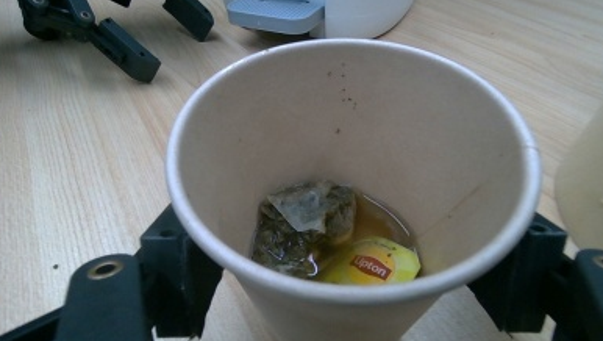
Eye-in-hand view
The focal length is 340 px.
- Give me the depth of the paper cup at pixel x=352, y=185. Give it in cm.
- Roughly 13.4 centimetres from the viewpoint.
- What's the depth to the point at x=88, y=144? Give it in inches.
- About 7.6 inches from the camera.
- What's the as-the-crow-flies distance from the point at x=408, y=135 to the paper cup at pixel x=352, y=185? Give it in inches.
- Around 1.6 inches, point to point.
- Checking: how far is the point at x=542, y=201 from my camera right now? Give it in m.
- Roughly 0.158 metres from the viewpoint.
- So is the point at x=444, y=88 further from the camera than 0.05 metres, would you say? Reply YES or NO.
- YES
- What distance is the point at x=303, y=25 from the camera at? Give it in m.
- Looks like 0.239 metres.
